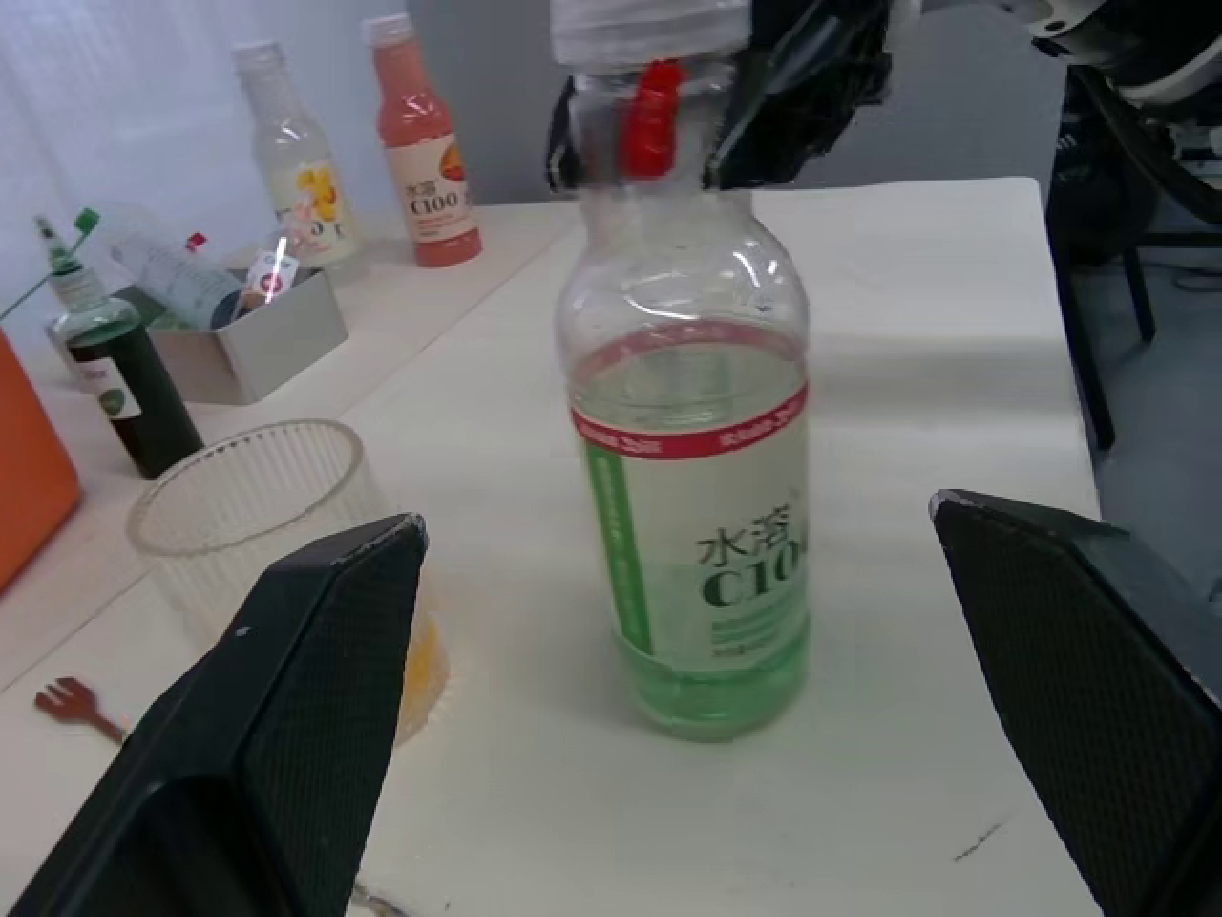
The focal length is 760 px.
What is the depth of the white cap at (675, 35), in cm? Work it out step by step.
Actual size ≈ 4.0 cm
Opposite edges: (552, 35), (749, 35)
Size in pixels = 749 - 552 = 197 px
Distance from the camera = focal length * actual size / size in pixels = 760 * 4.0 / 197 = 15.4 cm
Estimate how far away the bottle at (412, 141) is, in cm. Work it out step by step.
Actual size ≈ 5.7 cm
Opposite edges: (385, 148), (452, 131)
Size in pixels = sqrt((452 - 385)^2 + (148 - 131)^2) = 69 px
Distance from the camera = focal length * actual size / size in pixels = 760 * 5.7 / 69 = 62.8 cm
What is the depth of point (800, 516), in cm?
21.0
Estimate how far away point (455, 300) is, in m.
0.59
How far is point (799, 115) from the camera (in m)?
0.17
